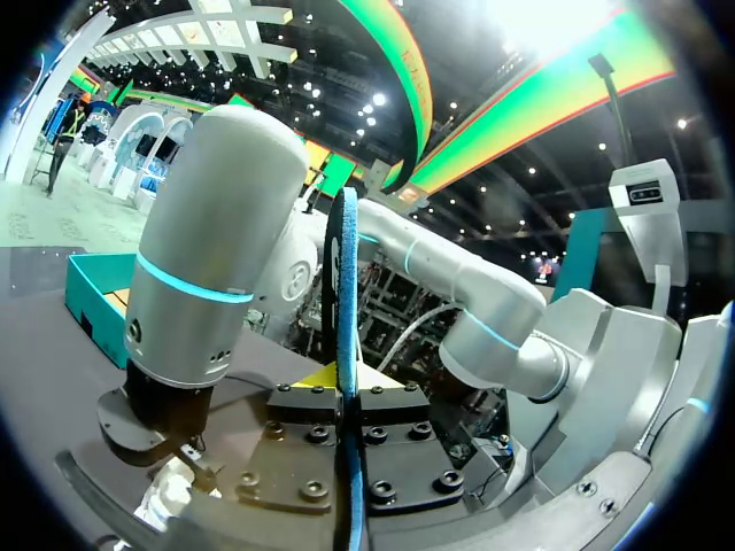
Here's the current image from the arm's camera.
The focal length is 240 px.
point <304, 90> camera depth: 4754 mm
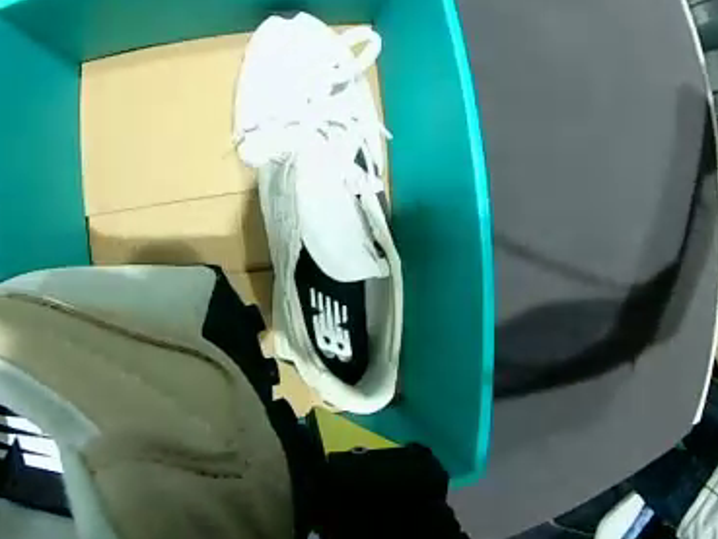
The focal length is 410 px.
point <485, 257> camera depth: 233 mm
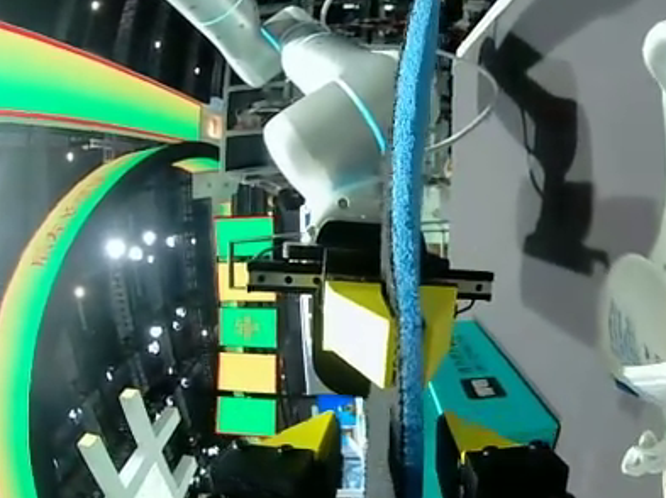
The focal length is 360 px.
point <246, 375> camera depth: 6842 mm
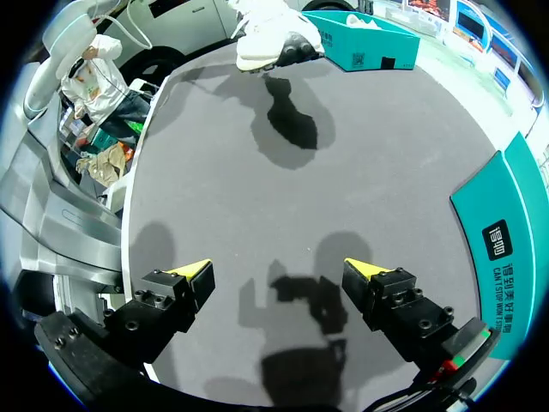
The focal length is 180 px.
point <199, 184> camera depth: 302 mm
